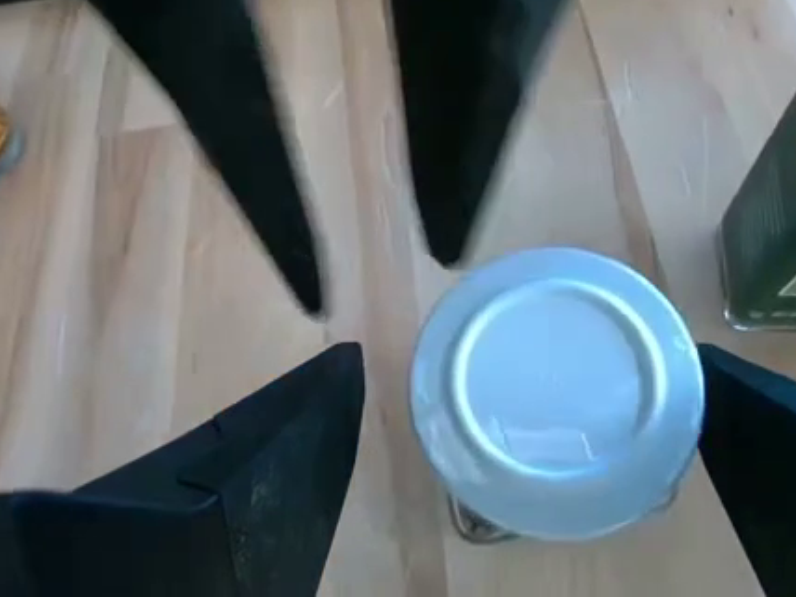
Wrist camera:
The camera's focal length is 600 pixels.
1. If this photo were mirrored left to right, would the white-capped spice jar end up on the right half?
No.
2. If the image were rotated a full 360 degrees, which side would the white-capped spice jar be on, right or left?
Right.
